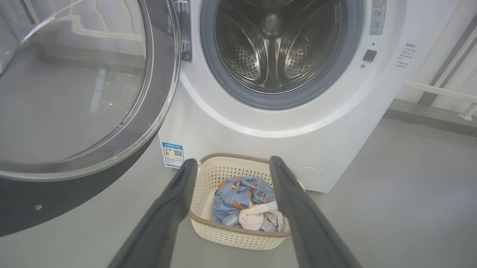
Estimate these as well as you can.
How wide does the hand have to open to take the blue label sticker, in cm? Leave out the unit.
6.5

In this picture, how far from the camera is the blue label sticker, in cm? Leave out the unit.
57.2

